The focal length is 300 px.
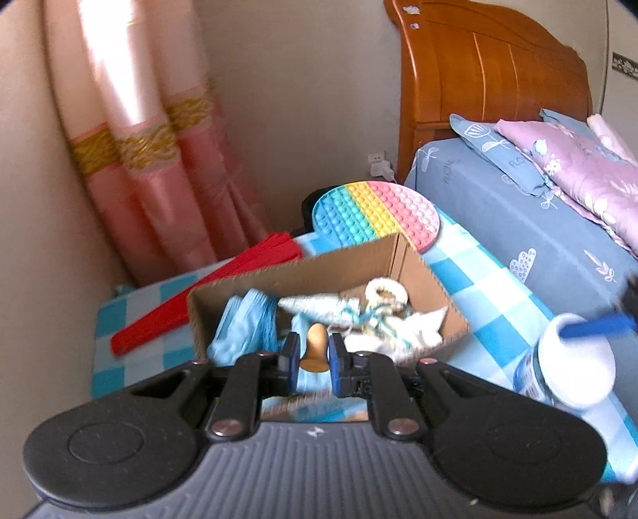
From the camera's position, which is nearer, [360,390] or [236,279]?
[360,390]

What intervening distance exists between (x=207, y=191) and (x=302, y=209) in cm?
71.2

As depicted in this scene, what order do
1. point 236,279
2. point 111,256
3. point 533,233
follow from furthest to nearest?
point 533,233, point 111,256, point 236,279

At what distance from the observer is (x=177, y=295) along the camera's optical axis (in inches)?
13.53

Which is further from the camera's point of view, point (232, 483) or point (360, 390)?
point (360, 390)

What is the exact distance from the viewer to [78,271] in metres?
0.320

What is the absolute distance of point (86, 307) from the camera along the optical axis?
31.5 centimetres

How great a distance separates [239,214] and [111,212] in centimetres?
33.4

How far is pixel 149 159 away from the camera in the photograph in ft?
1.079

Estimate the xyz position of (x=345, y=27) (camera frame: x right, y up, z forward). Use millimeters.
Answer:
(93, 800, 800)

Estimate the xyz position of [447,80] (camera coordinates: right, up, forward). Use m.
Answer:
(0.467, 0.654, 0.875)

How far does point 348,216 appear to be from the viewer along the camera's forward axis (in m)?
0.453

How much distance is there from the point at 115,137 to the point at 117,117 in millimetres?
39

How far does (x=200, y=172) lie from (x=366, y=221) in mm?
295

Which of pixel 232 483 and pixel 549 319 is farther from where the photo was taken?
pixel 549 319

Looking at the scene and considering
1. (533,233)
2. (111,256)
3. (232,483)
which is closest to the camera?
(232,483)

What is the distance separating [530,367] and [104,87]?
22.45 inches

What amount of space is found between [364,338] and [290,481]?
0.233 m

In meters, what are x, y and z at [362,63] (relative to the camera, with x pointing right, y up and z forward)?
(0.160, 0.713, 0.908)

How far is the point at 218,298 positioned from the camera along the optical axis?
284 mm

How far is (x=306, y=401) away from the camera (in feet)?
0.650

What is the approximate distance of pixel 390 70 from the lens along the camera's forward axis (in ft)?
3.112

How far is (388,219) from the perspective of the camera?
17.48 inches
